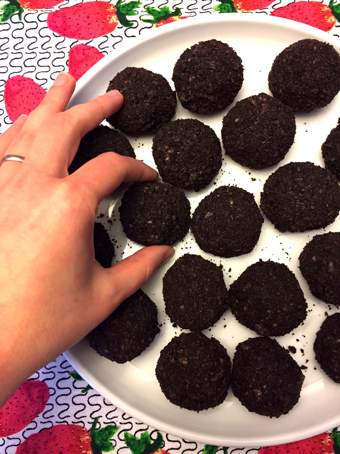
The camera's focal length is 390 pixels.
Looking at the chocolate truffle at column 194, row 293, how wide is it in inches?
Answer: 1.4 inches
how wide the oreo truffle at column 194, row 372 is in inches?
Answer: 1.7 inches
